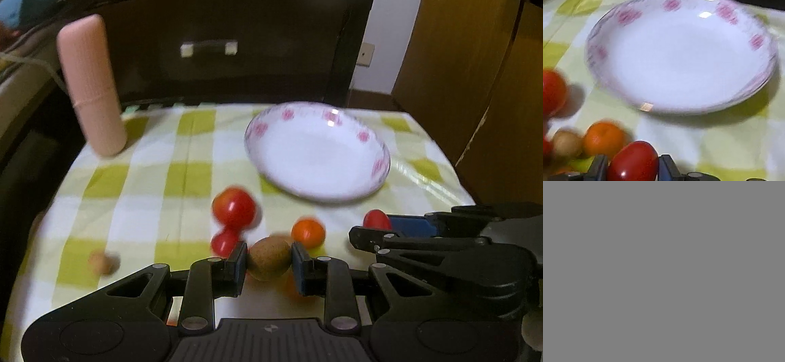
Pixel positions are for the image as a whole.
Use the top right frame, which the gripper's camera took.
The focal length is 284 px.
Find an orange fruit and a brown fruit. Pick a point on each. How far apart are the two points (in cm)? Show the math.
Orange fruit: at (605, 138), depth ≈ 21.2 cm
Brown fruit: at (567, 144), depth ≈ 21.2 cm
Gap across the image ≈ 3.0 cm
Depth gap = 21.2 − 21.2 = 0.0 cm
Distance = √(gap across the image² + depth gap²) = √(3.0² + 0.0²) = 3.0 cm
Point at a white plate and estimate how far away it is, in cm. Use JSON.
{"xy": [682, 56], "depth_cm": 28.5}
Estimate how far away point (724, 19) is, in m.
0.301
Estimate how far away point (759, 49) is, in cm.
25.5
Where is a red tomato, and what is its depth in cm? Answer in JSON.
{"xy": [633, 169], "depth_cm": 12.9}
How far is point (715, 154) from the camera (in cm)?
21.4
